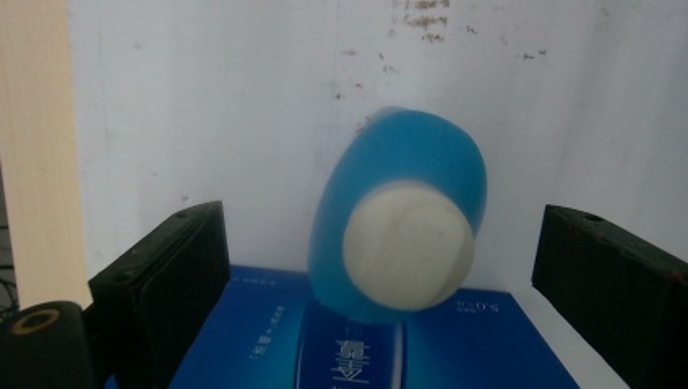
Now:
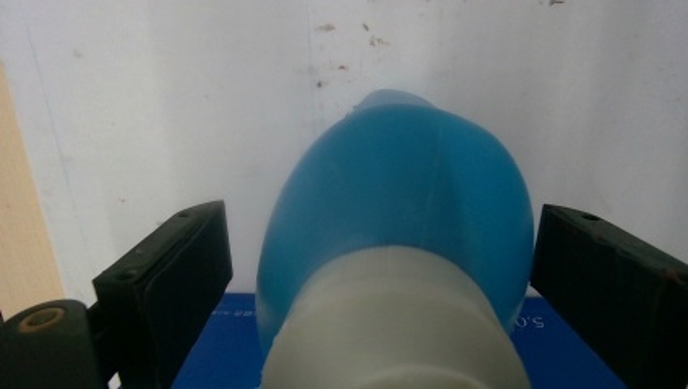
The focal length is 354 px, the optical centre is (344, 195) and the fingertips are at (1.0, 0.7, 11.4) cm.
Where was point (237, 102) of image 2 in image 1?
[267, 103]
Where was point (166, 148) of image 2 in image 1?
[201, 133]
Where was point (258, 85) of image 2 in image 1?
[287, 91]
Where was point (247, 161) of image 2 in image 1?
[269, 152]
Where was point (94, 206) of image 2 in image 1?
[128, 176]
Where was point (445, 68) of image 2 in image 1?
[440, 97]
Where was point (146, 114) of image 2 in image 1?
[188, 103]
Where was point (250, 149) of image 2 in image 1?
[273, 143]
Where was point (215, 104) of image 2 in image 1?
[247, 102]
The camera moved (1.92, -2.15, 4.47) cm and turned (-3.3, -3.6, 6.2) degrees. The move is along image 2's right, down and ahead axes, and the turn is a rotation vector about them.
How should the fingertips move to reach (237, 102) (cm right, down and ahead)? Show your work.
Match in image 1: (267, 103)
Lens distortion: small
Without the rotation = (267, 103) rotated by (3.3, 3.6, -6.2) degrees = (278, 90)
Shift in x = 278 − 237 = 41 px
Pixels from centre = 278 − 344 = -66 px
Depth = (focal length × move right − pixels from centre × move ahead) ÷ shift = (354 × 1.92 − (-66) × 4.47) ÷ 41 = (679.68 − (-295.02)) ÷ 41 = 974.7 ÷ 41 = 23.8 cm
Right of the camera = (x − centre x) × depth ÷ focal length = (237 − 344) × 23.8 ÷ 354 = -7.2 cm
Down from the camera = (y − centre y) × depth ÷ focal length = (102 − 195) × 23.8 ÷ 354 = -6.3 cm
Offset = (right, down, depth) − fingertips = (-7.2, -6.3, 23.8) − (1.0, 0.7, 11.4) = (-8.2, -7.0, 12.4) cm
Between the fingers? no
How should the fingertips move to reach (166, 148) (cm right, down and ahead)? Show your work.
Match in image 1: (201, 133)
Lens distortion: small
Without the rotation = (201, 133) rotated by (3.3, 3.6, -6.2) degrees = (218, 128)
Shift in x = 218 − 166 = 52 px
Pixels from centre = 218 − 344 = -126 px
Depth = (focal length × move right − pixels from centre × move ahead) ÷ shift = (354 × 1.92 − (-126) × 4.47) ÷ 52 = (679.68 − (-563.22)) ÷ 52 = 1242.9 ÷ 52 = 23.9 cm
Right of the camera = (x − centre x) × depth ÷ focal length = (166 − 344) × 23.9 ÷ 354 = -12.0 cm
Down from the camera = (y − centre y) × depth ÷ focal length = (148 − 195) × 23.9 ÷ 354 = -3.2 cm
Offset = (right, down, depth) − fingertips = (-12.0, -3.2, 23.9) − (1.0, 0.7, 11.4) = (-13.0, -3.9, 12.5) cm
Between the fingers? no
